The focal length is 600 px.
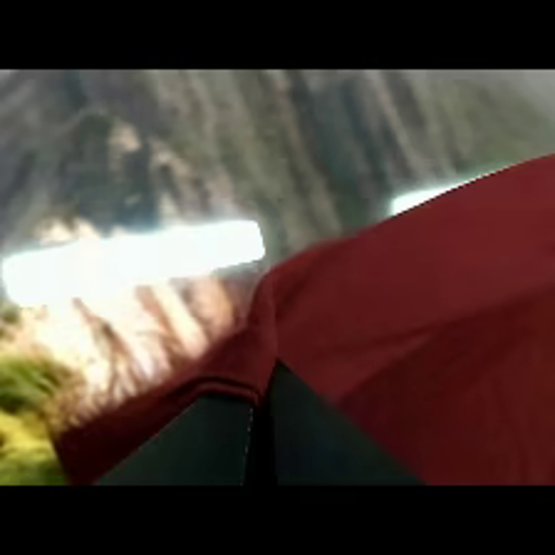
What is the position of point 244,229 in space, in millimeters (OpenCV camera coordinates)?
(-10, -40, 409)

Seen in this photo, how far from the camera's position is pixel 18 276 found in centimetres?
33.1

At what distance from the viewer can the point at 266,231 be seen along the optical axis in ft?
1.372

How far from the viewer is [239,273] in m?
0.400

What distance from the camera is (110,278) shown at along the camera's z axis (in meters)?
0.355

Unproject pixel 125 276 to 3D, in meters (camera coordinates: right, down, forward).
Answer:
(-0.081, -0.007, 0.360)

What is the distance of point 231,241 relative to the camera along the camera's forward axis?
0.402 m

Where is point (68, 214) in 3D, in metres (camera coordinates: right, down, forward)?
(-0.112, -0.043, 0.351)

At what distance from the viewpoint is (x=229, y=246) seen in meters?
0.401

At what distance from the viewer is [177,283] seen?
1.234 ft

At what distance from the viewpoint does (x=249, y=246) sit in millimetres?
408

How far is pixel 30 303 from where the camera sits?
0.331 metres
